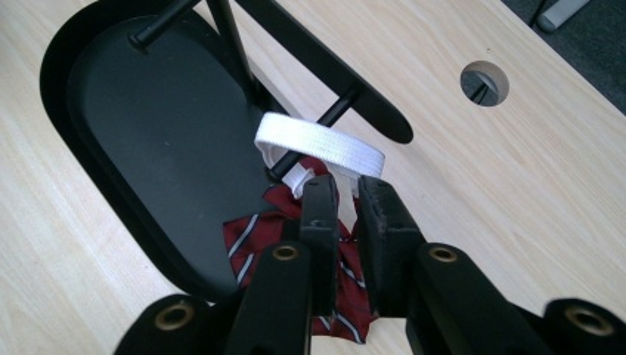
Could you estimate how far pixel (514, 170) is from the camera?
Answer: 11.7 inches
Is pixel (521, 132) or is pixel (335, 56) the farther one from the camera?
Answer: pixel (521, 132)
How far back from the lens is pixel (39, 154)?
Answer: 11.1 inches
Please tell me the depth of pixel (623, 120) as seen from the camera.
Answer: 12.3 inches
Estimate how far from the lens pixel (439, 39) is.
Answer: 12.7 inches
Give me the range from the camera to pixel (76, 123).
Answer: 11.4 inches
